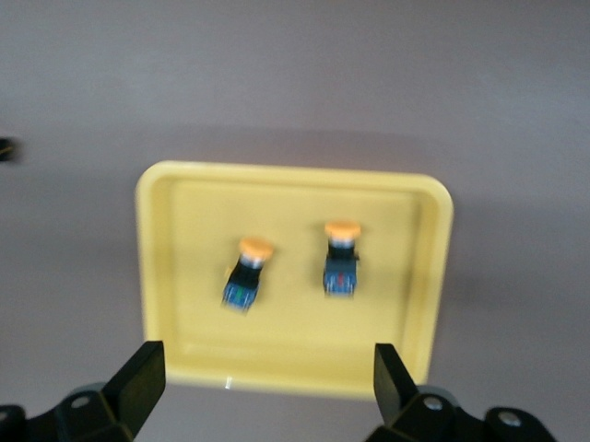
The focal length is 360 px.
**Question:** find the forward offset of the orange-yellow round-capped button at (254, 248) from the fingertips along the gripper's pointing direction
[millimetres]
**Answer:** Looks like 247 mm.

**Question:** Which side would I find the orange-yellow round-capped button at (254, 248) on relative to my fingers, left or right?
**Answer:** Left!

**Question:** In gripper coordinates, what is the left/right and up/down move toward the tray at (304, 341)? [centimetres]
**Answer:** Shift 2.2 cm right and 11.8 cm down.

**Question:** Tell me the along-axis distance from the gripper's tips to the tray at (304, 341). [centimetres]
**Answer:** About 26.4 cm along the axis.

